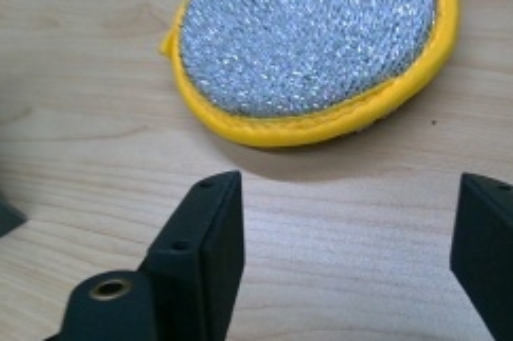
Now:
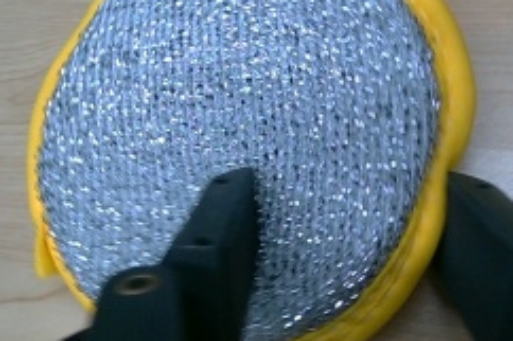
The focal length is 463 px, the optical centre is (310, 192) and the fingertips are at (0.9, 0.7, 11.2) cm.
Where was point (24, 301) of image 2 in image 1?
[103, 139]
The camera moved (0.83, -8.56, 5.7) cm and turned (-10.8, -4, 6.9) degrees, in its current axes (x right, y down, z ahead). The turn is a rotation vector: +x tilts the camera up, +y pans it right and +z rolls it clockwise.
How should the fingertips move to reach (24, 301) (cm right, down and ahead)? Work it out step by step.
In image 1: (103, 139)
Lens distortion: small
Corrected for the turn = (103, 139) rotated by (10.8, 4, -6.9) degrees = (124, 75)
Disparity in y = 75 − 301 = -226 px
Pixels from centre = 75 − 192 = -117 px
Depth = (focal length × move down − pixels from centre × move ahead) ÷ disparity = (463 × (-8.56) − (-117) × 5.7) ÷ (-226) = (-3963.28 − (-666.9)) ÷ (-226) = -3296.38 ÷ (-226) = 14.6 cm
Right of the camera = (x − centre x) × depth ÷ focal length = (24 − 310) × 14.6 ÷ 463 = -9.0 cm
Down from the camera = (y − centre y) × depth ÷ focal length = (301 − 192) × 14.6 ÷ 463 = 3.4 cm
From the fingertips = (right, down, depth) − fingertips = (-9.0, 3.4, 14.6) − (0.9, 0.7, 11.2) = (-9.9, 2.7, 3.4) cm
If I closed now, would that point be between the fingertips? no
